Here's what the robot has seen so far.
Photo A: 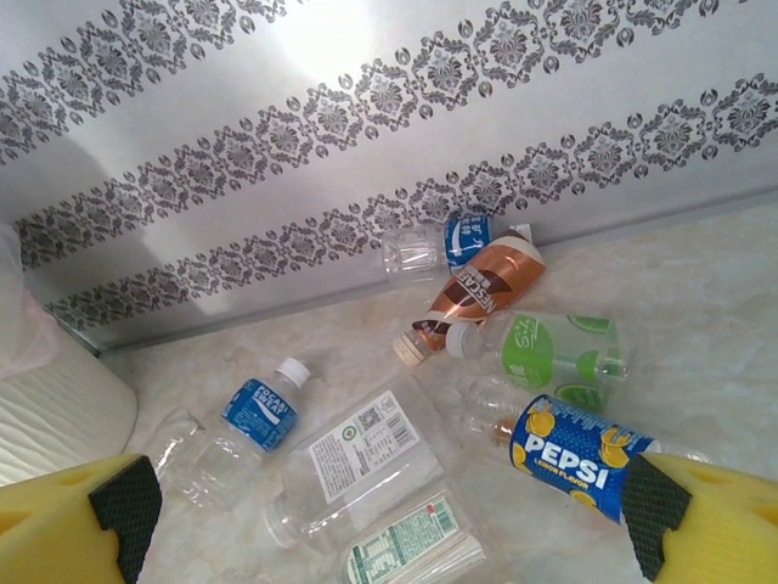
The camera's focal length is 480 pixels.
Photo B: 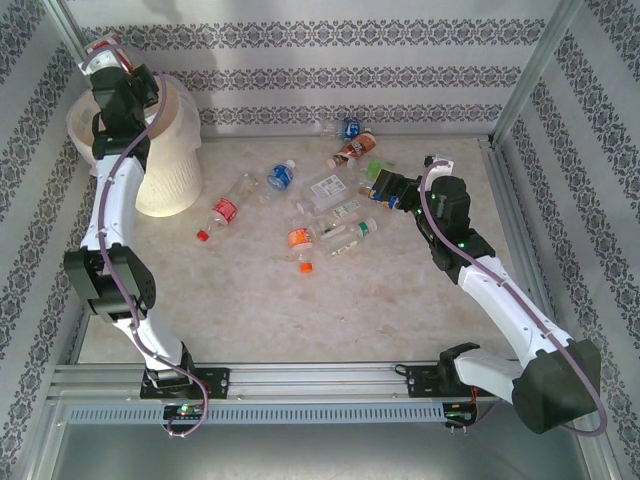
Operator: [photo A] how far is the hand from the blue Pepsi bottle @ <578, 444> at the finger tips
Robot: roughly 24.2 cm
